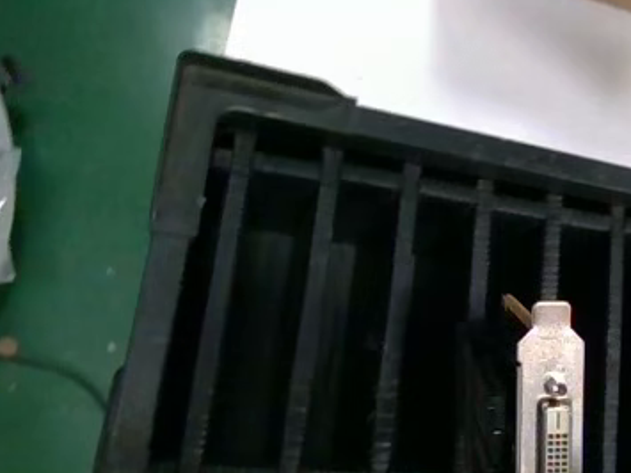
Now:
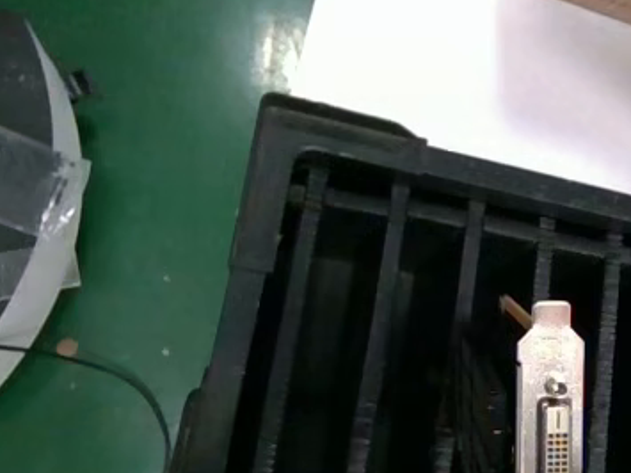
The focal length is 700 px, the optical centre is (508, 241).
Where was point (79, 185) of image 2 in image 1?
[9, 175]
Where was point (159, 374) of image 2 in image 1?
[105, 370]
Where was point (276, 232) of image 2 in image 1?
[199, 195]
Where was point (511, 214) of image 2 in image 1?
[447, 175]
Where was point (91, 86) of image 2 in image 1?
[20, 73]
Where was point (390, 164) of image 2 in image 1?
[319, 124]
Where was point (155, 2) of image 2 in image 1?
out of view
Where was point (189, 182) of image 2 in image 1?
[130, 172]
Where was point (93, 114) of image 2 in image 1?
[24, 103]
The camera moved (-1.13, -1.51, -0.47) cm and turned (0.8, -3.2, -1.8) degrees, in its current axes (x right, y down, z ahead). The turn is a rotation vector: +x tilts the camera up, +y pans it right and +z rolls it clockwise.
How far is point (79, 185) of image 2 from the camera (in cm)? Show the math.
Same point in image 1: (9, 175)
Lens distortion: too large to triangulate
Depth ≈ 83.1 cm
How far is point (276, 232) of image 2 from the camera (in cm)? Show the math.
Same point in image 1: (199, 195)
Lens distortion: small
Corrected for the turn = (199, 195) rotated by (-0.8, 3.2, 1.8) degrees = (246, 197)
Disparity in y = 197 - 232 = -35 px
Pixels from centre = 197 - 241 = -44 px
Depth = (focal length · move down - pixels from centre · move ahead) / disparity = (700 · (-1.51) - (-44) · (-0.47)) / (-35) = (-1057 - 20.68) / (-35) = -1077.68 / (-35) = 30.8 cm
